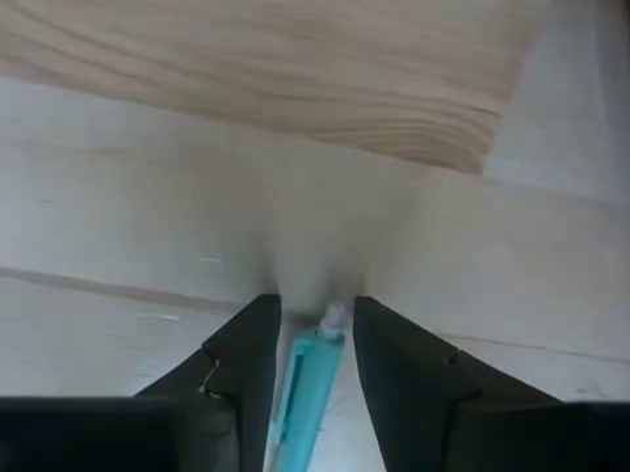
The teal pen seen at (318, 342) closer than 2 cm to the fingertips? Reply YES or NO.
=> YES
